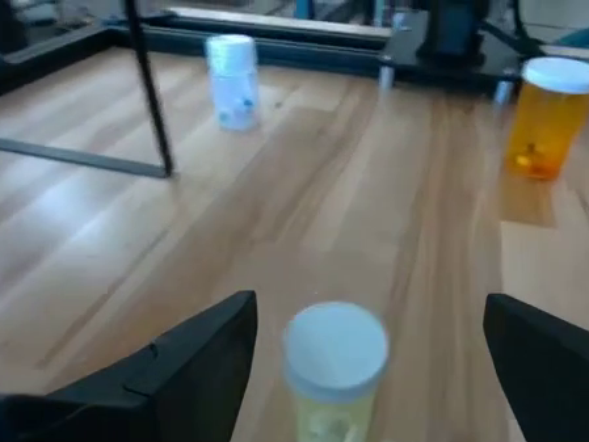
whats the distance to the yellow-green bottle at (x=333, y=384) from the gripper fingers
0.022 m

